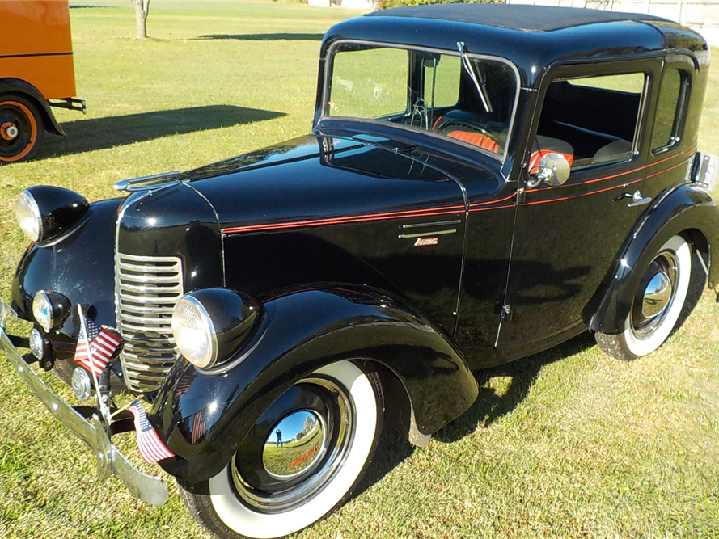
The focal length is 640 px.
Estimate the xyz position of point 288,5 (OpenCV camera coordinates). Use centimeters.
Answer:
(-580, -2159, 5235)

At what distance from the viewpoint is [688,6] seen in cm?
2511

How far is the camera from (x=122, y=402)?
3352 millimetres

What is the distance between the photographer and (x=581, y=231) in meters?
3.24

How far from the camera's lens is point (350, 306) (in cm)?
243

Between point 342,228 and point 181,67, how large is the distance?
1563cm

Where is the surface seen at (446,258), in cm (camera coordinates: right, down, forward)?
(39, -5, 284)

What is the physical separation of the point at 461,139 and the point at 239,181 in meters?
1.10

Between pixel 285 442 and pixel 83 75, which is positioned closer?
pixel 285 442

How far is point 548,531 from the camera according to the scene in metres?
2.68

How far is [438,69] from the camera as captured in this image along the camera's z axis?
3160 millimetres

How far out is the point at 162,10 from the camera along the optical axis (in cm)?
3951

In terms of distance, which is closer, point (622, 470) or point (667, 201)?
point (622, 470)

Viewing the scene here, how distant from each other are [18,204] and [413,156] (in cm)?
193

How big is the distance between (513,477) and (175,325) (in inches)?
68.0

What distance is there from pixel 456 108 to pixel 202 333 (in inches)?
68.1

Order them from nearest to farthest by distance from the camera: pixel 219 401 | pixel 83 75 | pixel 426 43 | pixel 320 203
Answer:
pixel 219 401, pixel 320 203, pixel 426 43, pixel 83 75

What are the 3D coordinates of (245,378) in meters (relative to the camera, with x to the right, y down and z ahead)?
(-0.38, 0.37, 2.15)

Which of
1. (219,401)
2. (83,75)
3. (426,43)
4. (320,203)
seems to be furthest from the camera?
(83,75)

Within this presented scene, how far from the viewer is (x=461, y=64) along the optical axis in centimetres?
297

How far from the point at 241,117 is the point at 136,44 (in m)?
11.7

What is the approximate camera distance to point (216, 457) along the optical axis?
2.13 meters

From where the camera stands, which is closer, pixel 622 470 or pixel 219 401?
pixel 219 401
